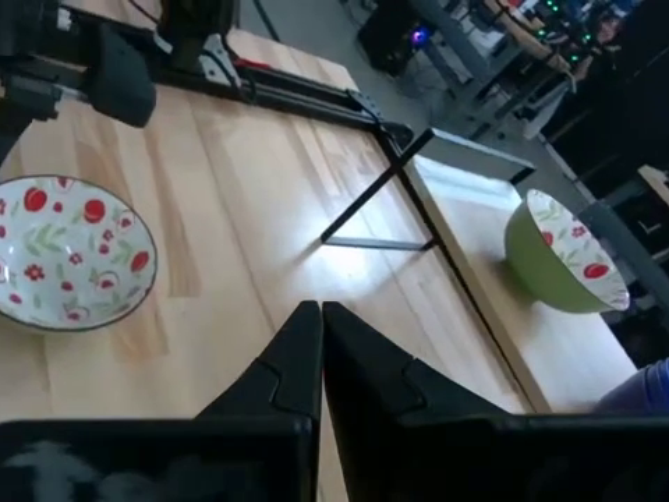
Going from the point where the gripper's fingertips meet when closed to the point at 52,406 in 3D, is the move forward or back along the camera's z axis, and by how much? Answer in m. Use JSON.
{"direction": "forward", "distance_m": 0.157}

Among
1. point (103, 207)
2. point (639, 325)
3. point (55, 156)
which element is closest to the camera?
point (103, 207)

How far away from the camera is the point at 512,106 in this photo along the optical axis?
3.468 m

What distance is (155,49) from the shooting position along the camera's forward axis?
49.7 centimetres

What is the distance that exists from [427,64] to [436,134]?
3.598 m

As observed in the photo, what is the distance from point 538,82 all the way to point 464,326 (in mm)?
3230

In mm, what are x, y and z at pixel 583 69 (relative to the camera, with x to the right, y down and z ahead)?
(1753, -1291, 3384)

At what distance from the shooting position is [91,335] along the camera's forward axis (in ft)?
1.005

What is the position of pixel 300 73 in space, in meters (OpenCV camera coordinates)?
(-0.056, -0.287, 0.728)

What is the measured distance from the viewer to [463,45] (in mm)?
3130

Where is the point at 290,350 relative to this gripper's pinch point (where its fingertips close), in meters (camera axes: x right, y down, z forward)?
(-0.007, -0.001, -0.032)

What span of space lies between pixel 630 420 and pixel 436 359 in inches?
20.41

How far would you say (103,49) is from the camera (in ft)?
0.763

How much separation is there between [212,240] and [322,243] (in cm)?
14.4

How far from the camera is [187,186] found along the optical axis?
44.8cm

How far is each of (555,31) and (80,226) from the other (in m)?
3.637

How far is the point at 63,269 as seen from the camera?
31.8cm

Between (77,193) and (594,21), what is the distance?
12.829 feet

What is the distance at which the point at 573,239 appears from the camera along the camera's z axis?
0.448 m

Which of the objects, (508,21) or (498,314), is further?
(508,21)

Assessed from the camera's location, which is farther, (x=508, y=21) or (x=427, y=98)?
(x=427, y=98)

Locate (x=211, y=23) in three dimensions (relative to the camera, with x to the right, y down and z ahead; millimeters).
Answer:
(-136, -251, 484)

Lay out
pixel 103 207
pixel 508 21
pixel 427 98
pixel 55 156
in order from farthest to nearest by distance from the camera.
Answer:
pixel 427 98 > pixel 508 21 > pixel 55 156 > pixel 103 207

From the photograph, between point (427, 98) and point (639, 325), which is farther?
point (427, 98)

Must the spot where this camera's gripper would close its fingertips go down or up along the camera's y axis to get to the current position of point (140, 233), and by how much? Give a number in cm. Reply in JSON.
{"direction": "up", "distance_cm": 3.1}

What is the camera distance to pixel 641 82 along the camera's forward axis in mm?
3402

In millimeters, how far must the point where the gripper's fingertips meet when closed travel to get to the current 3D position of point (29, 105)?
213
